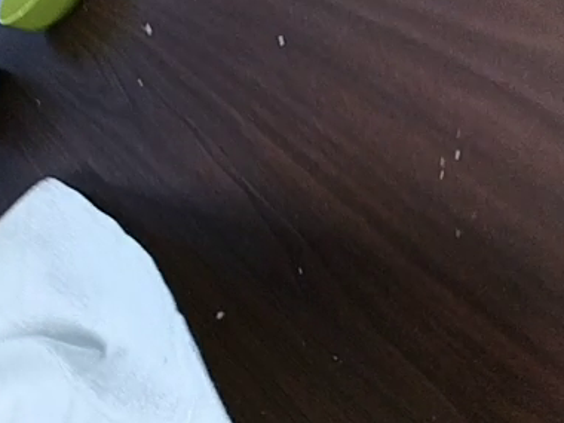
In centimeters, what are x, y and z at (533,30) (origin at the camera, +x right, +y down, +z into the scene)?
(13.9, -10.0, 24.2)

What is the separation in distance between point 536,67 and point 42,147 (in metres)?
0.39

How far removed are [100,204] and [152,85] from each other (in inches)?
3.85

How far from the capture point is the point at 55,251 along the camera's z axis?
1.155ft

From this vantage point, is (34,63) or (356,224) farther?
(34,63)

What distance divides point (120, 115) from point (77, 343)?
175 mm

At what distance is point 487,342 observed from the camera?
0.687 feet

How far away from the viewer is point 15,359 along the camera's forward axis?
33.8 centimetres

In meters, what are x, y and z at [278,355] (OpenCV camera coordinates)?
(-0.002, 0.074, 0.254)

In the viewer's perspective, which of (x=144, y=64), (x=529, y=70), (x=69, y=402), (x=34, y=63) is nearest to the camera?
(x=529, y=70)

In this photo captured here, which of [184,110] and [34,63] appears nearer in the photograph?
[184,110]

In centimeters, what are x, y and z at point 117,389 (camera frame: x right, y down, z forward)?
(-10.1, 11.0, 28.7)

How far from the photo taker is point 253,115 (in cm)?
31.0

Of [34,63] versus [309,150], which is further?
[34,63]

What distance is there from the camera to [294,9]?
324mm

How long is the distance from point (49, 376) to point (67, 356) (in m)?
0.03

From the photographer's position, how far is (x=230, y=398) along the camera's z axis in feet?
0.84

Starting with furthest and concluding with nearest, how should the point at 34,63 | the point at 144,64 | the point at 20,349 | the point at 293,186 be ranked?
the point at 34,63 → the point at 144,64 → the point at 20,349 → the point at 293,186

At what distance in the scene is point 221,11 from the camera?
357 millimetres

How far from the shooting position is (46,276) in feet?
1.14

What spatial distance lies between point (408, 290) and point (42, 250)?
277mm

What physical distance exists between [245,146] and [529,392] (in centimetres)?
21.0

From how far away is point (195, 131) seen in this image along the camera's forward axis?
1.080 feet
